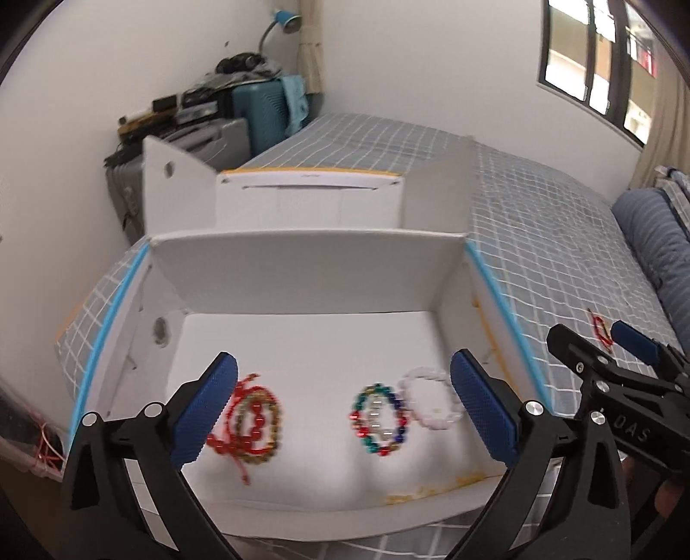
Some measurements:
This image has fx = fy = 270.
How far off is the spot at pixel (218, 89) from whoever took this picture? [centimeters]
The spot at pixel (218, 89) sits about 64.9 cm away.
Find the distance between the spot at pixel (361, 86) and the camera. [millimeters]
975 mm, roughly.
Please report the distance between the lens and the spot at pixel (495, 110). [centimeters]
It's roughly 83.4 cm from the lens.
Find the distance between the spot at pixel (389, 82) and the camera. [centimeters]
Around 92.5 cm.
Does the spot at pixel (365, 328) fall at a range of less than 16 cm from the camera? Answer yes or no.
no
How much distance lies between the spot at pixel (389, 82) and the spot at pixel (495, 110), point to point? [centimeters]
49.0 cm or so.
